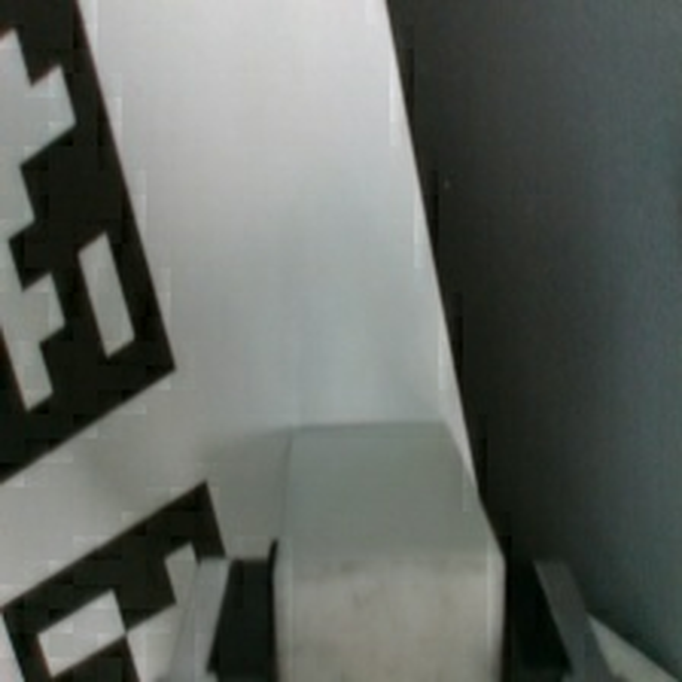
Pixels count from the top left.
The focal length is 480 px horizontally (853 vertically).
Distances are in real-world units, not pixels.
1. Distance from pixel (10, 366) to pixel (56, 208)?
0.021 m
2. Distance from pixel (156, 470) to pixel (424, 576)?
0.059 m
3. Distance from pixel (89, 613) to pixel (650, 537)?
0.116 m
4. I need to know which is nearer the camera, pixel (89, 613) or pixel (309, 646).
pixel (309, 646)
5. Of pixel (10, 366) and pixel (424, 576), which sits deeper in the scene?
pixel (10, 366)
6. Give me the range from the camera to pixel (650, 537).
0.097 m
